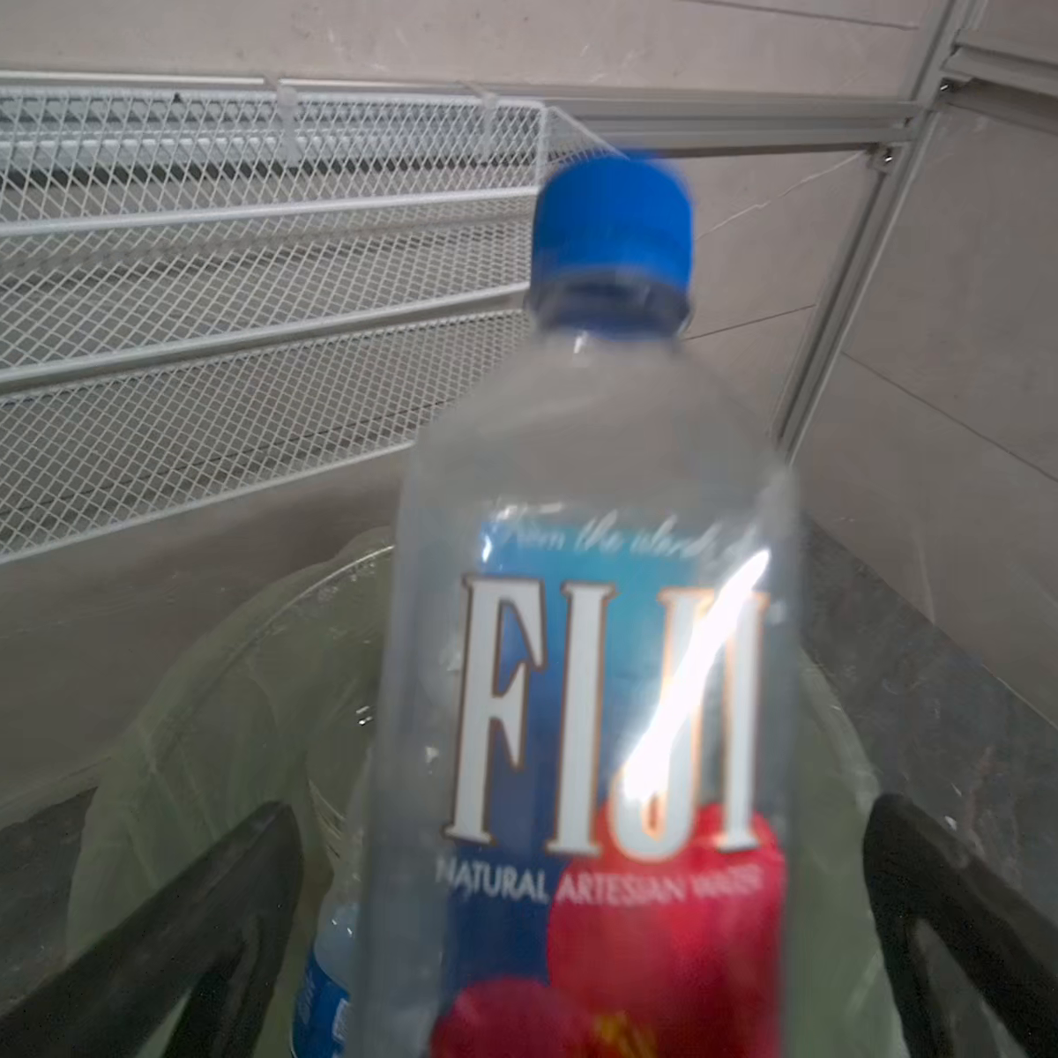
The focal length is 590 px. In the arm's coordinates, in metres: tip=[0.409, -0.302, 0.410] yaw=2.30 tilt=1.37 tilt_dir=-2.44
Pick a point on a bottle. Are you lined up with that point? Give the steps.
Bottle: at (592, 686)
Spot straight below the gripper: (586, 843)
Gap right in the picture: about -0.002 m
Gap up in the picture: about 0.003 m
Picture right, in the arm's axes = (cos(yaw), sin(yaw)) = (cos(2.30), sin(2.30)) = (-0.666, 0.746)
Picture up, in the arm's axes = (-sin(yaw), cos(yaw)) = (-0.746, -0.666)
Move = gap right * picture right + gap up * picture up = -0.002 * (-0.666, 0.746) + 0.003 * (-0.746, -0.666) = (-0.001, -0.003) m
Goal = tip + move = (0.409, -0.302) + (-0.001, -0.003) = (0.408, -0.305) m
Length of the move = sqrt((-0.001)^2 + (-0.003)^2) = 0.003 m
Lined up (within 0.02 m)? 0.003 < 0.02, so yes
